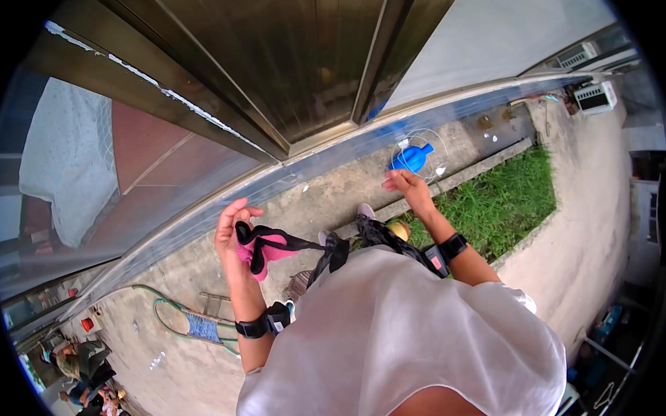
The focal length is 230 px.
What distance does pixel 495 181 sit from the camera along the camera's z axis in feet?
4.401

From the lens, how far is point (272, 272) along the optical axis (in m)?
1.440

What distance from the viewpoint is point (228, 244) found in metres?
0.289

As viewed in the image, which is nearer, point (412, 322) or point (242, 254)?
point (412, 322)

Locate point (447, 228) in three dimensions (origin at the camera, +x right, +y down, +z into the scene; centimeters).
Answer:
(21.7, 3.8, 38.6)

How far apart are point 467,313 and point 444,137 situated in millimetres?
1425

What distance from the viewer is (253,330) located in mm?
306

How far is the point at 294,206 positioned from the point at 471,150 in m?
1.296

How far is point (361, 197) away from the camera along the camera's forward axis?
1394 millimetres

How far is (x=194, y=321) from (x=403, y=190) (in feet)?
4.944

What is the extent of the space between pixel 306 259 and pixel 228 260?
1158 millimetres

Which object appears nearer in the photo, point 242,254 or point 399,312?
point 399,312

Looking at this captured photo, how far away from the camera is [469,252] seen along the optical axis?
35.5cm

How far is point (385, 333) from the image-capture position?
0.639 ft

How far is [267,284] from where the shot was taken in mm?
1423

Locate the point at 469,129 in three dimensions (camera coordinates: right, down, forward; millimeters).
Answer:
(992, -579, 1351)

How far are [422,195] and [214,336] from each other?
4.902 feet

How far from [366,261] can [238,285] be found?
8.36 inches

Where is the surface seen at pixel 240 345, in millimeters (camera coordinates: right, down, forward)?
(-160, 237, 312)

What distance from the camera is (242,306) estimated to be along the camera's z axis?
1.005ft
